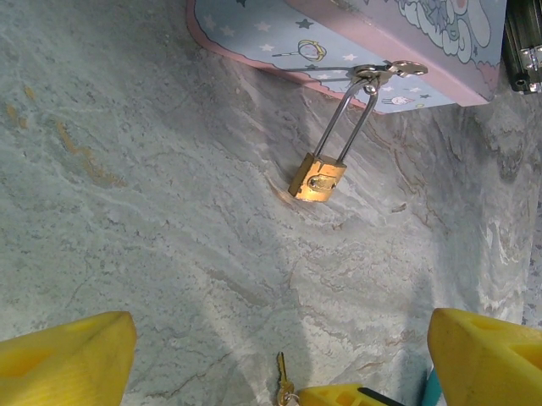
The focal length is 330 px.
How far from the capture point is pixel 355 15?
11.4 centimetres

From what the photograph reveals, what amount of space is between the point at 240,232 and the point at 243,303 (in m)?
0.04

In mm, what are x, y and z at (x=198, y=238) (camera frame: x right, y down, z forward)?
(-37, 17, 162)

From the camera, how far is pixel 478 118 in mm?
380

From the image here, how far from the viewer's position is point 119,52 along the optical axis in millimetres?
133

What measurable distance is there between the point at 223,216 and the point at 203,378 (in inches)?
3.28

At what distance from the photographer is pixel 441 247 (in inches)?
13.38

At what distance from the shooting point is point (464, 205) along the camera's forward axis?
14.64 inches

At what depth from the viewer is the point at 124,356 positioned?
88mm

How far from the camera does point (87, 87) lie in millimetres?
126

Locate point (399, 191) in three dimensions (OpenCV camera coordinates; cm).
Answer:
(10.4, -1.0, 27.9)

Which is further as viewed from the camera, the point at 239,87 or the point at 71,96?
the point at 239,87

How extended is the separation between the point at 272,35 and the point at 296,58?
2.5 centimetres

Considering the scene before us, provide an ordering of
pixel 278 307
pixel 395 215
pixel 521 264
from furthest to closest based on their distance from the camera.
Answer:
pixel 521 264, pixel 395 215, pixel 278 307

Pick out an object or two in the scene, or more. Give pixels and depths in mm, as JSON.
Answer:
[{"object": "key", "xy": [283, 371], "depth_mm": 204}, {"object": "padlock", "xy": [318, 177], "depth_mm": 185}, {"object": "pale blue tin", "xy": [356, 35], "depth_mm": 127}]

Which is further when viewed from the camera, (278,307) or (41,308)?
(278,307)

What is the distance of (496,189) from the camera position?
439 mm

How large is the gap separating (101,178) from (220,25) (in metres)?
0.08
